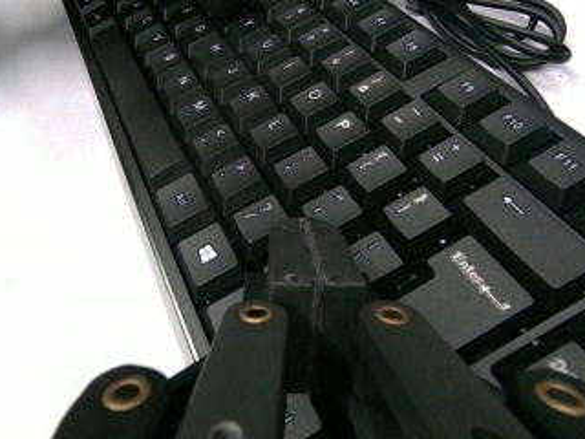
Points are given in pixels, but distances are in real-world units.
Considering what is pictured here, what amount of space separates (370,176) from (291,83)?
2.07 inches

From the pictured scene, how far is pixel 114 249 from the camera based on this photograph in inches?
5.78

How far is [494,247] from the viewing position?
10.8cm

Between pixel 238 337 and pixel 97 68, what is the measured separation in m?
0.18

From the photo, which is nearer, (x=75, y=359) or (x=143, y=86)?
(x=75, y=359)

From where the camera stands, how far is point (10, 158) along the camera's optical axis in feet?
0.60

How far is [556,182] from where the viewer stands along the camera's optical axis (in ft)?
0.37

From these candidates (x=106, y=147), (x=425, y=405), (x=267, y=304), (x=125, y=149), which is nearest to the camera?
(x=425, y=405)

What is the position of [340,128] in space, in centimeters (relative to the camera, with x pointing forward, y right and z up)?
(13.4, 1.6, 3.0)

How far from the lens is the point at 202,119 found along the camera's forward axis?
0.487 ft

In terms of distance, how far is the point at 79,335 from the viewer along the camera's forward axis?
131 mm

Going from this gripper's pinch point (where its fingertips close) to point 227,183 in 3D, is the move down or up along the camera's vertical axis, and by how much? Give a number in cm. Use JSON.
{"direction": "up", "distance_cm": 1.8}

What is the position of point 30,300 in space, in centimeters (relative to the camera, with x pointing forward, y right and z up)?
(14.0, -9.8, -3.0)

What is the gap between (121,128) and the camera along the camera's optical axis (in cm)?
16.0

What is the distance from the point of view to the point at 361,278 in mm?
73

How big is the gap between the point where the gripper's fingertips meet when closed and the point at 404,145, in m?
0.05

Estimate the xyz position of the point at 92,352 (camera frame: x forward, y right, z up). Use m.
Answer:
(0.127, -0.067, -0.044)

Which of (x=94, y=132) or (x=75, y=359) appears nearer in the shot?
(x=75, y=359)

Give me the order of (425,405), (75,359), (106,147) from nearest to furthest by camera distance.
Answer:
1. (425,405)
2. (75,359)
3. (106,147)

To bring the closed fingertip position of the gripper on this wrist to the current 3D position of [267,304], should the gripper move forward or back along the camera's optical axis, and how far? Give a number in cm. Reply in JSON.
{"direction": "back", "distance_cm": 4.3}

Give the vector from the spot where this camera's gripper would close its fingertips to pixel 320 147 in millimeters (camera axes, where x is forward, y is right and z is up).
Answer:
(22, 10, 31)

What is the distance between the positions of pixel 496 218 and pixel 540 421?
0.07m

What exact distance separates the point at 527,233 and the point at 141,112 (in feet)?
0.46

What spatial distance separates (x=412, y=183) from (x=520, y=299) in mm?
42

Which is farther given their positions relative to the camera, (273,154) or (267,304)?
(273,154)

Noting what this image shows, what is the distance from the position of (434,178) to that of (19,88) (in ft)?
0.73

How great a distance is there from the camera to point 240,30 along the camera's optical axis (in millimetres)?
173
